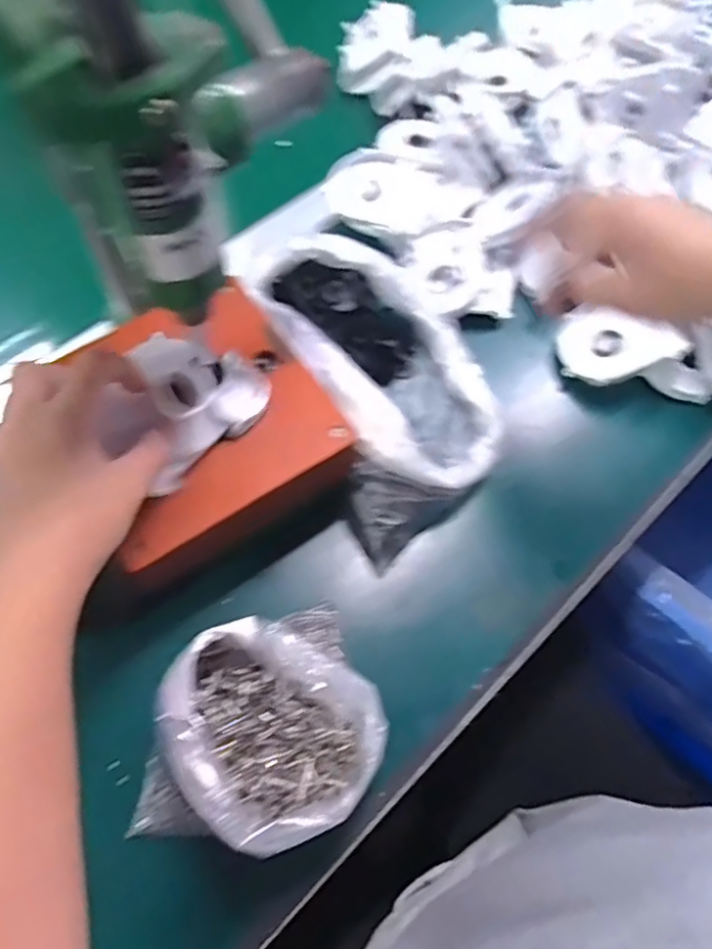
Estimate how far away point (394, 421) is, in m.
0.414
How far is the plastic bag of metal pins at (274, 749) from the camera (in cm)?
33.3
